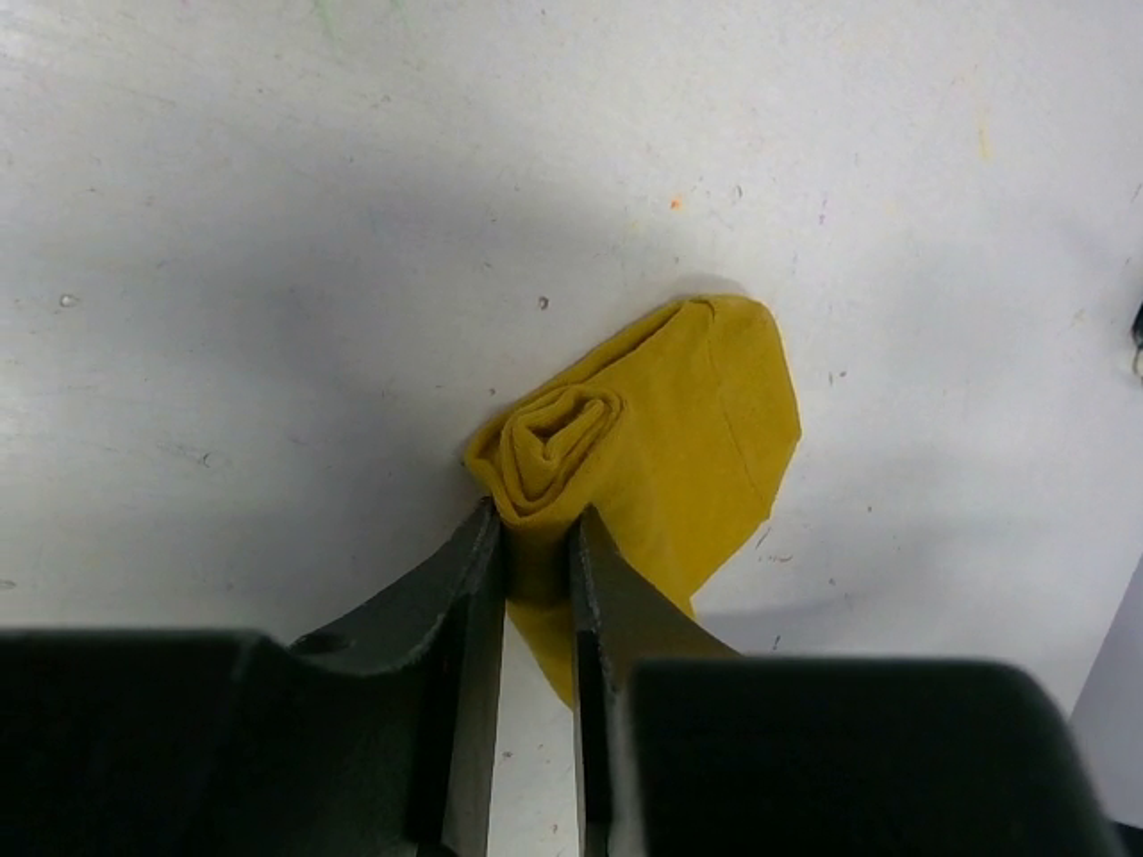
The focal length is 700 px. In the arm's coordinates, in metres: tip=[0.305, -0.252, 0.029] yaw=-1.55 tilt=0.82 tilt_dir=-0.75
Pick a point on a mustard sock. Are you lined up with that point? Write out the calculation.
Mustard sock: pixel (668, 432)
Where the gripper would land if it went straight down: (541, 516)
Offset right in the picture ~ 0.044 m
Offset up in the picture ~ 0.008 m
Picture right, in the arm's axes = (cos(yaw), sin(yaw)) = (cos(-1.55), sin(-1.55)) = (0.021, -1.000)
Picture up, in the arm's axes = (-sin(yaw), cos(yaw)) = (1.000, 0.021)
Move = offset right * picture right + offset up * picture up = 0.044 * (0.021, -1.000) + 0.008 * (1.000, 0.021) = (0.009, -0.044) m
Target = tip + move = (0.305, -0.252) + (0.009, -0.044) = (0.314, -0.296) m
Distance to move = sqrt(0.009**2 + (-0.044)**2) = 0.045 m
Lined up (within 0.02 m)? 0.045 >= 0.02, so no
